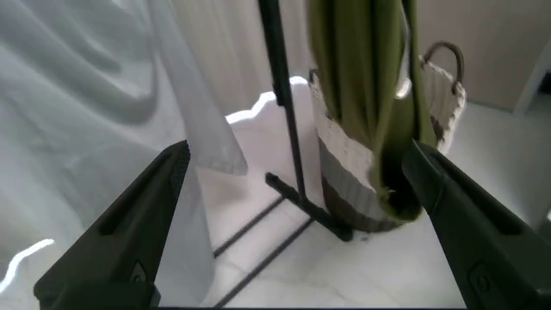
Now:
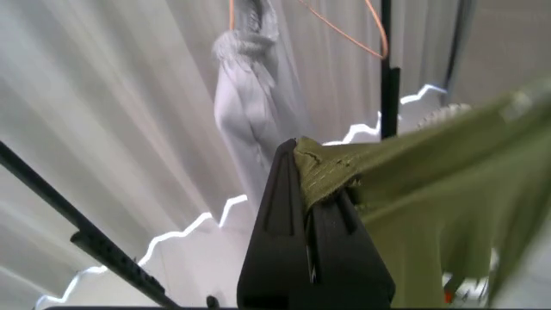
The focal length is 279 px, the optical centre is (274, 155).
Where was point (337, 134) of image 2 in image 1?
[244, 102]
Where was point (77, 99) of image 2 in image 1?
out of view
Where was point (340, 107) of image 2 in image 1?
[242, 68]
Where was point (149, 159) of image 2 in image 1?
out of view
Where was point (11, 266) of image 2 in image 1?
out of view
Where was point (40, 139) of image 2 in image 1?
out of view
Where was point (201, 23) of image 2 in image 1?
out of view
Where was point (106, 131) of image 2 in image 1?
out of view
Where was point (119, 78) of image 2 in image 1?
out of view
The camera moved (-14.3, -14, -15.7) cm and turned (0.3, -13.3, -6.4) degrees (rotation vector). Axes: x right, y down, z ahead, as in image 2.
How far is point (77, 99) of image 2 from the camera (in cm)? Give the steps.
Match in image 1: out of view, so can't triangulate
Depth ≈ 90.8 cm
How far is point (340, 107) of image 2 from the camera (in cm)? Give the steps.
Match in image 1: (242, 68)
Lens distortion: small
With the camera's turn undone = (242, 68) rotated by (-0.3, 13.3, 6.4) degrees = (317, 70)
Disparity in y = 70 - 107 = -37 px
Pixels from centre = 70 - 155 = -85 px
Depth = (focal length * move down - pixels from centre * move ahead) / disparity = (279 * (-14) - (-85) * (-15.7)) / (-37) = (-3906 - 1334.5) / (-37) = -5240.5 / (-37) = 141.6 cm
